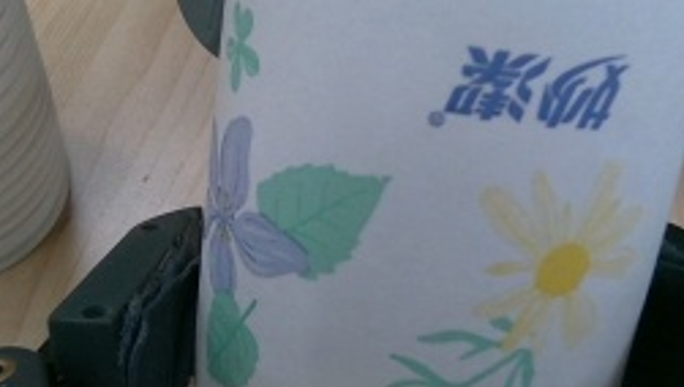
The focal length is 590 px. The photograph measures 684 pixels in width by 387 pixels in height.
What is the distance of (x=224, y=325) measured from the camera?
0.236 ft

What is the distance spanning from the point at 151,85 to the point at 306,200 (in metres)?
0.17

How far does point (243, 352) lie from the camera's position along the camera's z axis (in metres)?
0.07

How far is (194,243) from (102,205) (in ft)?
0.38

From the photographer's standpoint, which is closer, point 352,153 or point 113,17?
point 352,153

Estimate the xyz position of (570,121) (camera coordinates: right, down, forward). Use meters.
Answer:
(0.022, -0.007, 0.056)

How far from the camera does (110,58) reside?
222 mm

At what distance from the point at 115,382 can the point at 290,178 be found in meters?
0.03

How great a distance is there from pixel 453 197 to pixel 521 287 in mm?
13

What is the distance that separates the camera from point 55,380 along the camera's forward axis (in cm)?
6.4

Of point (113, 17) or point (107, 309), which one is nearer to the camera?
point (107, 309)

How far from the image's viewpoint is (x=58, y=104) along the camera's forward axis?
205mm

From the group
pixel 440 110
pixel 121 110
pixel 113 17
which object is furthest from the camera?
pixel 113 17

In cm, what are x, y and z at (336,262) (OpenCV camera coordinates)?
(-0.1, 0.7, 6.1)

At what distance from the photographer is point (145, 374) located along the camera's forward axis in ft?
0.22

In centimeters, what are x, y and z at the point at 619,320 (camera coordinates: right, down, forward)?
(3.2, 1.5, 6.8)

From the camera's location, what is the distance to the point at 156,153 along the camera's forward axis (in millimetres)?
203

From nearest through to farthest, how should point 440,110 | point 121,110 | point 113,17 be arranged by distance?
point 440,110
point 121,110
point 113,17

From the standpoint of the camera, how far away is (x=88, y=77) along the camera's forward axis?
0.704ft

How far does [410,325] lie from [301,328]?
12 millimetres

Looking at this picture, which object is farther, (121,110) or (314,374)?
(121,110)

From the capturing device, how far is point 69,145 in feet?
0.65
